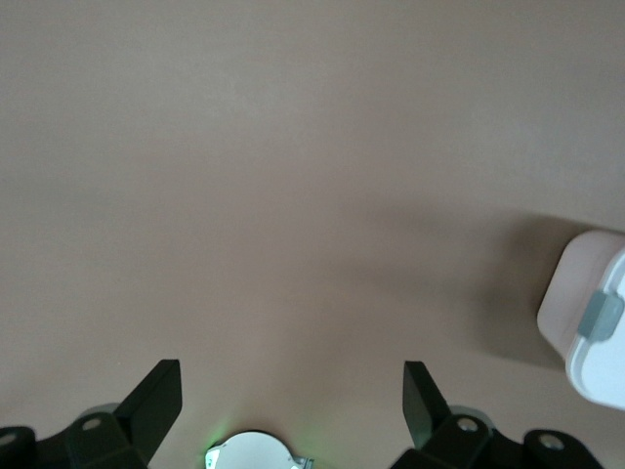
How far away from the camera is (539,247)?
0.612 meters

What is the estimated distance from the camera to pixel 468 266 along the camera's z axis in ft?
2.048

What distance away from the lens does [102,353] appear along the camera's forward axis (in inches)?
27.06

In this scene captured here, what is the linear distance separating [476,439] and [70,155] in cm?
69.0

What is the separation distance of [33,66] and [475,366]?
0.868 metres

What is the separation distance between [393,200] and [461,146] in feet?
0.432

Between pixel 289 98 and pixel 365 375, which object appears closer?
pixel 289 98

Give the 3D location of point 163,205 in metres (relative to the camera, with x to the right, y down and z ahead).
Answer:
(-0.248, -0.054, 0.616)

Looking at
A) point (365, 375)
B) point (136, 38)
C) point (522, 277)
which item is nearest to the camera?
point (136, 38)

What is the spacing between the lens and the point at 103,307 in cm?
66.4

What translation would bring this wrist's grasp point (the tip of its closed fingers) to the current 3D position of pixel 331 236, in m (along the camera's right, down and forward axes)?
(0.036, -0.065, 0.455)

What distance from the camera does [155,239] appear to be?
631 millimetres

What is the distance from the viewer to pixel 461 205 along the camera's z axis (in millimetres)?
600

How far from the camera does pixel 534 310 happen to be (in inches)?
25.15

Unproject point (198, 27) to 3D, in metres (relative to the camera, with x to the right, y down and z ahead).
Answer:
(-0.171, -0.308, 0.549)

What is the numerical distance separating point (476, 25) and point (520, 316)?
1.525 feet

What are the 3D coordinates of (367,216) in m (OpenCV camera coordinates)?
(0.084, -0.036, 0.609)

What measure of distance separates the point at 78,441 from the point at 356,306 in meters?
0.569

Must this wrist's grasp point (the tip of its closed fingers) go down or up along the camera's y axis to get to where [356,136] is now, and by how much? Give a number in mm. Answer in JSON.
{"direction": "up", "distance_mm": 219}

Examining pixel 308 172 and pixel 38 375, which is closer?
pixel 308 172

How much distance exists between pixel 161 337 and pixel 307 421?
1.020 feet

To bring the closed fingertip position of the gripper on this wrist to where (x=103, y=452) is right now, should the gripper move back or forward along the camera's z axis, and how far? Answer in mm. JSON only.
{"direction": "back", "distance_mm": 73}

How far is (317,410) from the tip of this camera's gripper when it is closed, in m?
0.597

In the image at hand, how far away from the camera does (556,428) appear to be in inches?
27.34

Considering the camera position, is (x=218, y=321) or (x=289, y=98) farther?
(x=218, y=321)

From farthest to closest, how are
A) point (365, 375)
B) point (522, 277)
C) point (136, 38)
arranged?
point (365, 375)
point (522, 277)
point (136, 38)

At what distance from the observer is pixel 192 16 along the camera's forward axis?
0.545 meters
